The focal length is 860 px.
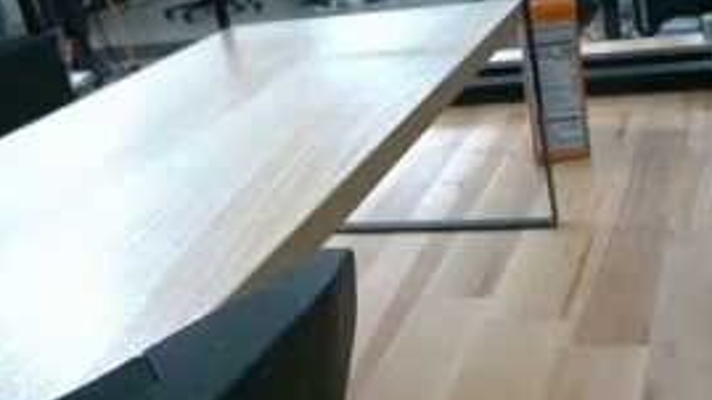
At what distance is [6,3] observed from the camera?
3883 millimetres

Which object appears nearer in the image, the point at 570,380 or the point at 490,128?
the point at 570,380

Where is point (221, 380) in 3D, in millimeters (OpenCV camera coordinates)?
(-11, 15, 75)

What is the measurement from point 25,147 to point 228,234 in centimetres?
17.0

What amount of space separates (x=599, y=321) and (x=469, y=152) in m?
0.281

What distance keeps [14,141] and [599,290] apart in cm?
29.3

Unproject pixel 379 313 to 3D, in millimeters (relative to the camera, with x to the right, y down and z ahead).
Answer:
(15, 63, 492)

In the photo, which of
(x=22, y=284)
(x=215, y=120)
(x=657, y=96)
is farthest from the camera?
(x=657, y=96)

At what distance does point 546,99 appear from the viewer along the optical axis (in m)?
0.612

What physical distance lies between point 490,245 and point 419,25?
14.8 cm

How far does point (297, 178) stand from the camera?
0.944 ft

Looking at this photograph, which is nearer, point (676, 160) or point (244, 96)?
point (244, 96)

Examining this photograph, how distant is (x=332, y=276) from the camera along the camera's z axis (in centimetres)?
9.9

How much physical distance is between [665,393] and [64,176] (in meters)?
0.261

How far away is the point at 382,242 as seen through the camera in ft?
1.886

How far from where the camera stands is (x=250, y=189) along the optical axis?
286 mm

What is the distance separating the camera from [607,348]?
1.338ft

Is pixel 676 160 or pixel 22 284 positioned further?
pixel 676 160

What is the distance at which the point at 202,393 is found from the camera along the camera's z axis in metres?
0.073

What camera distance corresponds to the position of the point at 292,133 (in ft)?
1.087

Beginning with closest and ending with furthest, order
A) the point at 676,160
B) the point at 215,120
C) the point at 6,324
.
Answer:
the point at 6,324
the point at 215,120
the point at 676,160

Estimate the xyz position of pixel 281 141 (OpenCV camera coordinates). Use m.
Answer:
(-0.026, -0.022, 0.327)

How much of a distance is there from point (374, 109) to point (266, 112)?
5.1cm
